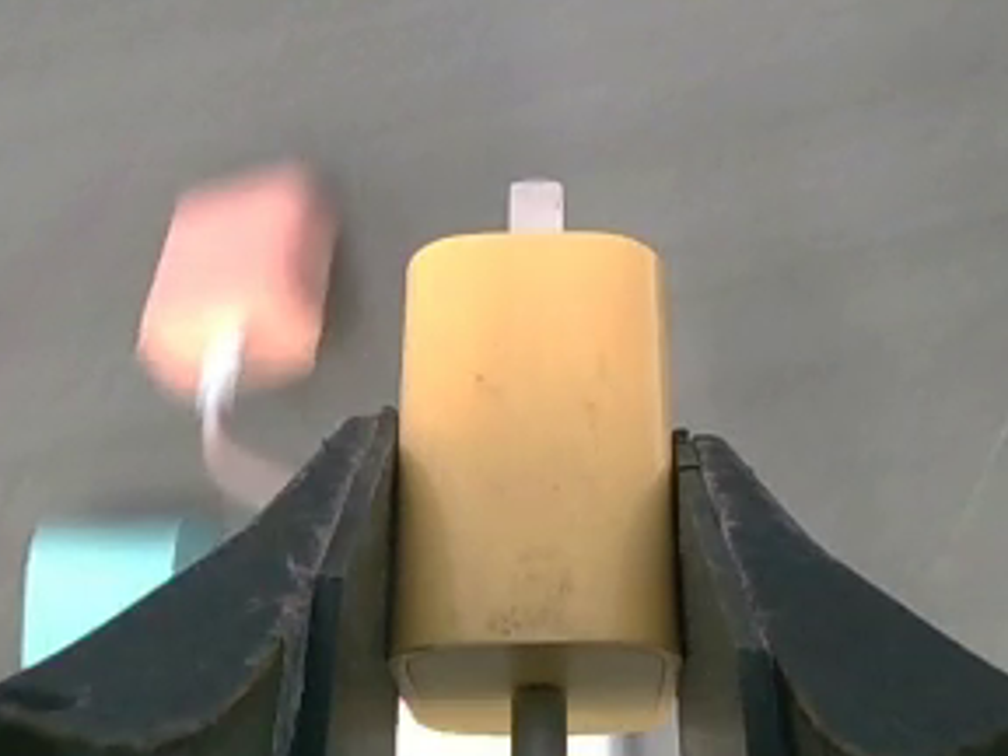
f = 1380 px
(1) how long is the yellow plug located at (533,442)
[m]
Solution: 0.05 meters
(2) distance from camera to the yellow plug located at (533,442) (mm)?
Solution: 127 millimeters
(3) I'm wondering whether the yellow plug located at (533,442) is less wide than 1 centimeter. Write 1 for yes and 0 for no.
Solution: 0
